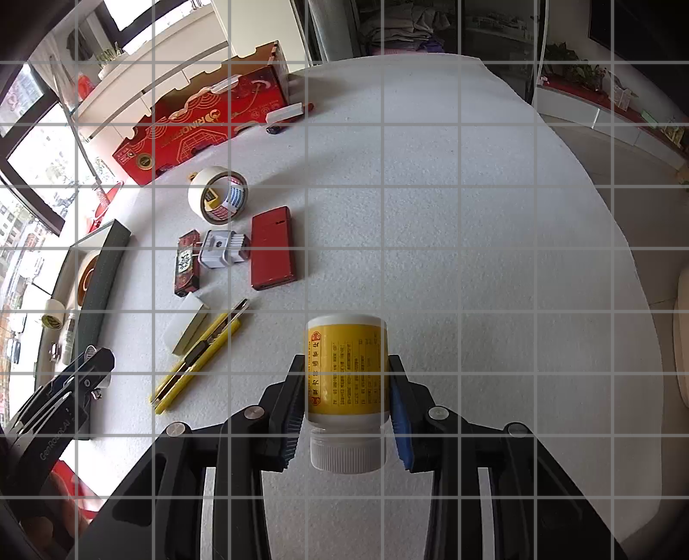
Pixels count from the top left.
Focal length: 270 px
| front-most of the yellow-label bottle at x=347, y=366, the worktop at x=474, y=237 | The yellow-label bottle. |
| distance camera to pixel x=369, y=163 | 0.230 m. |
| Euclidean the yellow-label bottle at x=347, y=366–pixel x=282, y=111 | 0.336 m. |
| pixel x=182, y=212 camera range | 0.258 m. |
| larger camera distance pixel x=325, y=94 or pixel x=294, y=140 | Pixel x=325, y=94. |
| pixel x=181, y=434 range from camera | 0.061 m. |
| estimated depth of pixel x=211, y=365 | 0.175 m. |
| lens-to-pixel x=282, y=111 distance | 0.279 m. |
